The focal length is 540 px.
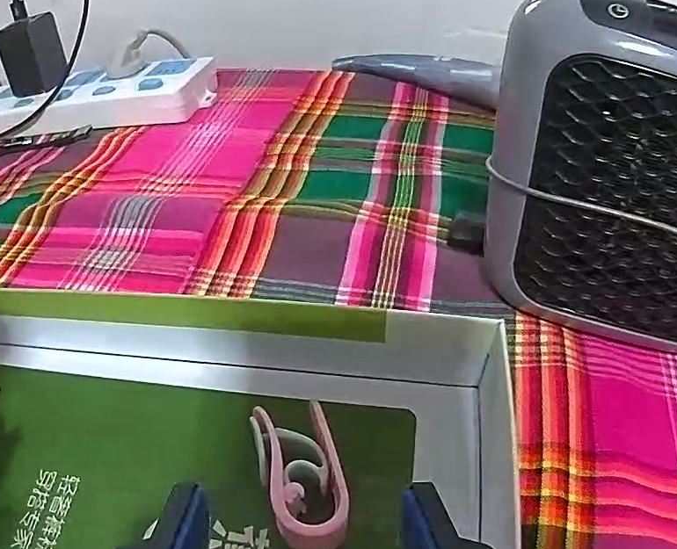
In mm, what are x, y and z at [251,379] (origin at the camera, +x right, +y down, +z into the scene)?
(-31, 37, 189)

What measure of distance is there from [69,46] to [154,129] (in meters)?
0.321

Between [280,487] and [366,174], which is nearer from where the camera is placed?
[280,487]

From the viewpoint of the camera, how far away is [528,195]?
0.578ft

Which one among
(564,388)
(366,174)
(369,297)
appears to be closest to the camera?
(564,388)

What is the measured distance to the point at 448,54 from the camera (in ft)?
1.705

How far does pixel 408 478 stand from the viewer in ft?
0.529

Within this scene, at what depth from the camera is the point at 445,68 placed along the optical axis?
37.0cm

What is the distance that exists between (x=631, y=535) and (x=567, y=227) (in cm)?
10.5

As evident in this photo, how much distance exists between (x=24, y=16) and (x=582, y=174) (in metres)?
0.432

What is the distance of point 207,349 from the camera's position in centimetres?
18.9

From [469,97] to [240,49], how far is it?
0.288m

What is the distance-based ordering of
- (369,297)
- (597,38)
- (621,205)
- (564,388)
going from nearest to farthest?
(597,38), (621,205), (564,388), (369,297)

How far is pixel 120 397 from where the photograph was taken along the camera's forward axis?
0.185 metres

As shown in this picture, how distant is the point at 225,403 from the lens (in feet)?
0.599

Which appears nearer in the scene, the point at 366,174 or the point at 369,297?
the point at 369,297

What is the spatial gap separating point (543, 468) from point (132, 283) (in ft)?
0.620

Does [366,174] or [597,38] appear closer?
[597,38]

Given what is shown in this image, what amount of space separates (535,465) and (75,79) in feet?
1.446

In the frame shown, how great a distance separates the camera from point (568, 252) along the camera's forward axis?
7.05 inches

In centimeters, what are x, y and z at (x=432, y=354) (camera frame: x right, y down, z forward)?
(3.1, 2.6, 17.7)

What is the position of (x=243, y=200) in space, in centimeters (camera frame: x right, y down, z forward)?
(-4.7, -3.8, 27.2)

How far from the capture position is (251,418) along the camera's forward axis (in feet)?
0.529
